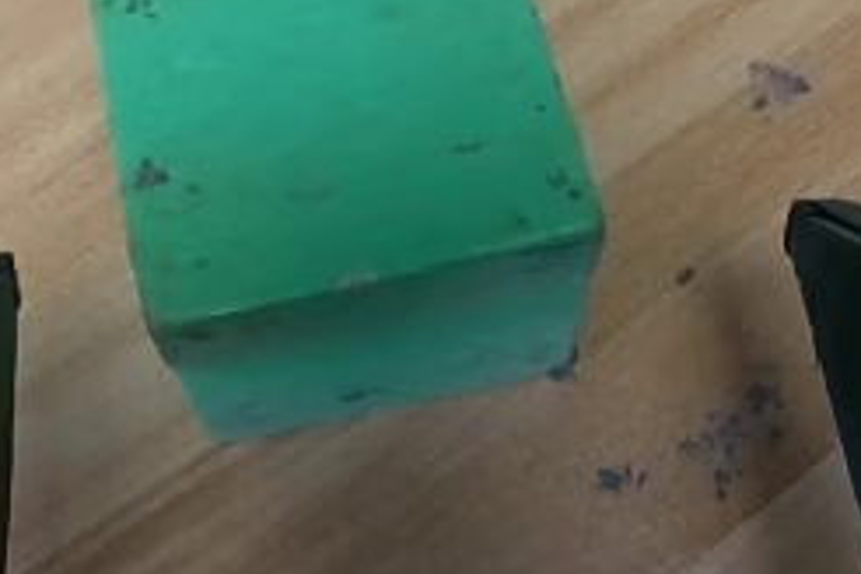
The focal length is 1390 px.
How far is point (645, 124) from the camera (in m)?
0.159
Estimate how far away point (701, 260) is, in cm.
15.2
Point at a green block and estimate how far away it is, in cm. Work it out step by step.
Position in the image: (344, 187)
Edge pixels: (124, 203), (572, 106)
Span in the image = √((572 − 124)² + (203 − 106)²) = 458 px
True span ≈ 4.0 cm
Distance = focal length × true span ÷ span in the image = 1390 × 4.0 ÷ 458 = 12.1 cm
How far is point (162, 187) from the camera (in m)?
0.122
